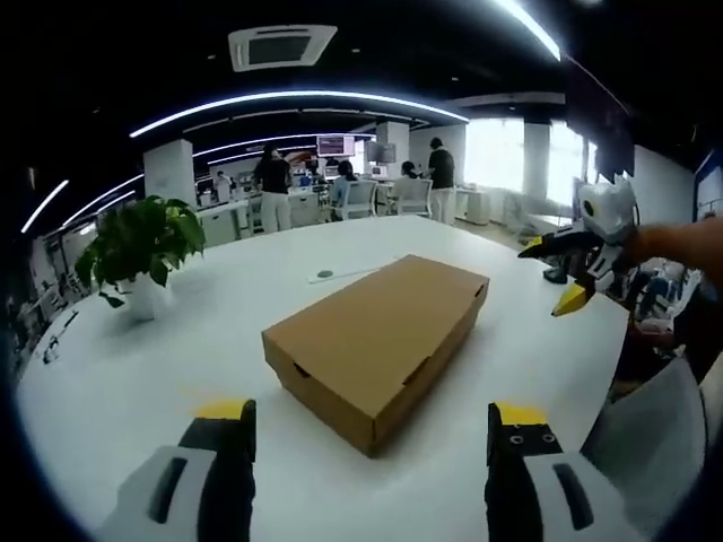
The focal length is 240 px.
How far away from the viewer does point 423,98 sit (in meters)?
3.32

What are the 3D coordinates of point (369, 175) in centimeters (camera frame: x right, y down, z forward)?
(-4.2, -184.8, 336.3)

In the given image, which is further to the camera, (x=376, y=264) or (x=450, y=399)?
(x=376, y=264)

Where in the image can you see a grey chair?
(650, 440)

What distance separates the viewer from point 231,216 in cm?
249.9

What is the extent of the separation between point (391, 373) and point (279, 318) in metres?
0.29

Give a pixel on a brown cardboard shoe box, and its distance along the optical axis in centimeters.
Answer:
[373,339], 22.8 centimeters

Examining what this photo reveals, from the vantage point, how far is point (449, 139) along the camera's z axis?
4.43 m

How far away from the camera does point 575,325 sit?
14.31 inches

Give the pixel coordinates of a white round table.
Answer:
(136,373)

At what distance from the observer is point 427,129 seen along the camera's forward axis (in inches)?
189.98

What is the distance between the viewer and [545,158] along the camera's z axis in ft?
9.38

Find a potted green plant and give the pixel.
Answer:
(141, 243)

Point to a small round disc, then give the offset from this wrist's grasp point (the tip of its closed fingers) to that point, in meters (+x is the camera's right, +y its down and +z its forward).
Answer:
[325, 273], offset (-0.114, -0.103, 0.461)

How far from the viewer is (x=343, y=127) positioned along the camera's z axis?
17.198 feet

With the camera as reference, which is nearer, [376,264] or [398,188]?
[376,264]

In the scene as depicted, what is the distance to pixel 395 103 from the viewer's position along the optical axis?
143.41 inches

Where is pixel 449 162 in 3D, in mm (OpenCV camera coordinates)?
(1076, -1873, 2856)

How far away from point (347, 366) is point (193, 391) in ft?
0.83

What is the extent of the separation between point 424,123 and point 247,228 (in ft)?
16.06

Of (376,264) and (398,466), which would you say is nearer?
(398,466)

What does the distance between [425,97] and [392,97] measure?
2.377ft
